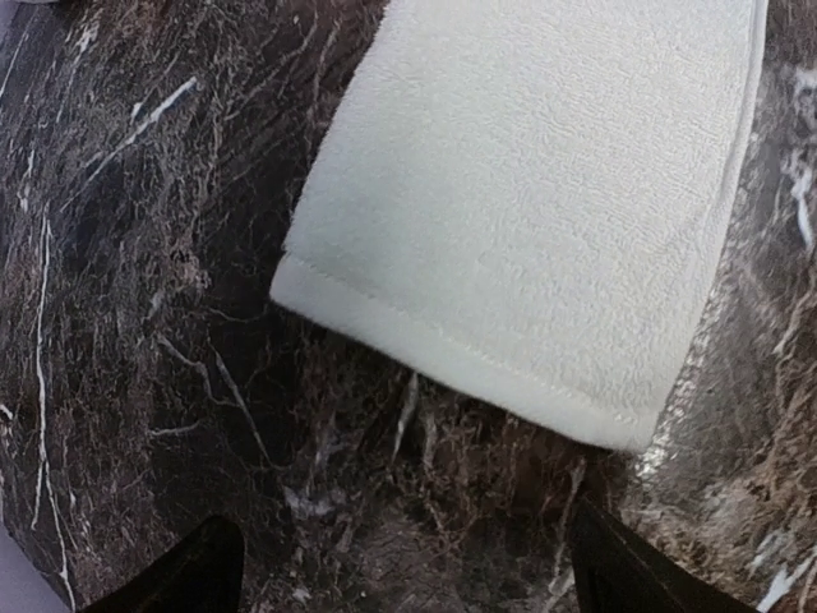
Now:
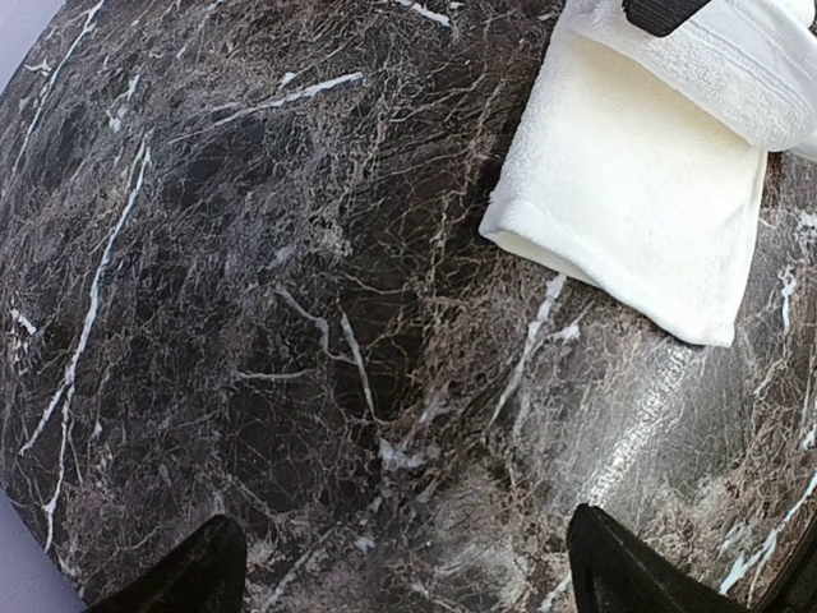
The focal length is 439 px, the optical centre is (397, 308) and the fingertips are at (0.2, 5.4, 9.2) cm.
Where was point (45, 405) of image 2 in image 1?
[35, 482]
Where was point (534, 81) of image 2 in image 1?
[375, 9]
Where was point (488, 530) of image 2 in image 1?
[424, 579]
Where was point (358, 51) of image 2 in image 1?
[190, 55]
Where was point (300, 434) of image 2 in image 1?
[213, 488]
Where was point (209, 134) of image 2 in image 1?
[86, 192]
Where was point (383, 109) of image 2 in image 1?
[217, 108]
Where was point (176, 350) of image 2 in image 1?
[103, 416]
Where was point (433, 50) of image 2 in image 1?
[260, 21]
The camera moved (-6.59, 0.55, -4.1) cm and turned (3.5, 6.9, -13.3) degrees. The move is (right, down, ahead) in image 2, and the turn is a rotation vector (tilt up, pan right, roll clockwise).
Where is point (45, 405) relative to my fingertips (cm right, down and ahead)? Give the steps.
Same point in image 1: (35, 482)
Lens distortion: too large to triangulate
Estimated depth ≈ 21.3 cm
Right of the camera ≈ -22.6 cm
Down from the camera ≈ 6.2 cm
From the fingertips = (right, down, depth) − fingertips = (-22.6, 6.2, 21.3) − (0.2, 5.4, 9.2) = (-22.8, 0.8, 12.1) cm
Is that point where the fingertips would close? no
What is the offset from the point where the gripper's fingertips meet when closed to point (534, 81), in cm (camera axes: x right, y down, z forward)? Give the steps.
Same point in image 1: (375, 9)
Lens distortion: too large to triangulate
Estimated depth ≈ 18.4 cm
Right of the camera ≈ 6.5 cm
Down from the camera ≈ -10.9 cm
From the fingertips = (right, down, depth) − fingertips = (6.5, -10.9, 18.4) − (0.2, 5.4, 9.2) = (6.3, -16.3, 9.2) cm
Is that point where the fingertips would close? no
